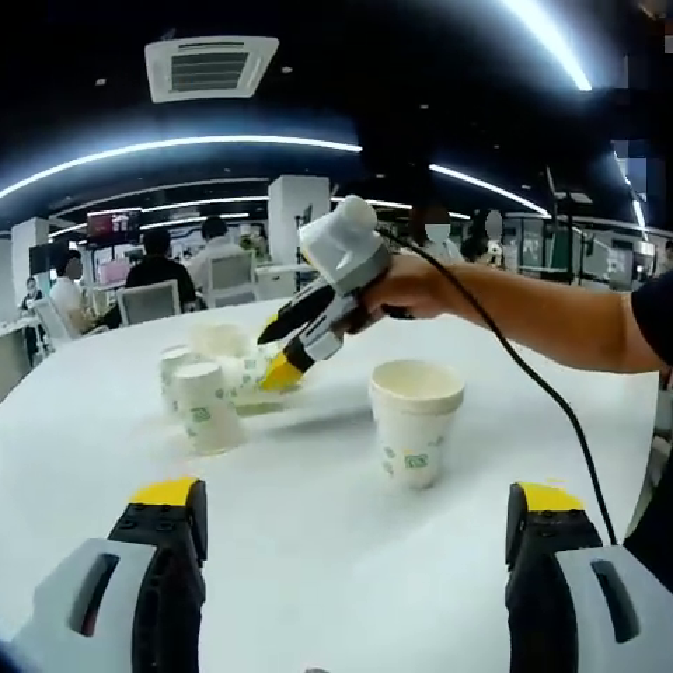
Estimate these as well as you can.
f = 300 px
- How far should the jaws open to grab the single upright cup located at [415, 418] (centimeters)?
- 5.7 cm
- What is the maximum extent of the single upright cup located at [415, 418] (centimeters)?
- 9.6 cm
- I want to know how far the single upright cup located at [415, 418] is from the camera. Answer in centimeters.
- 19.3 cm
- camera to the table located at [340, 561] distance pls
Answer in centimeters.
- 16.0 cm
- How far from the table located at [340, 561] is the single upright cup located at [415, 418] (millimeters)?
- 111 mm
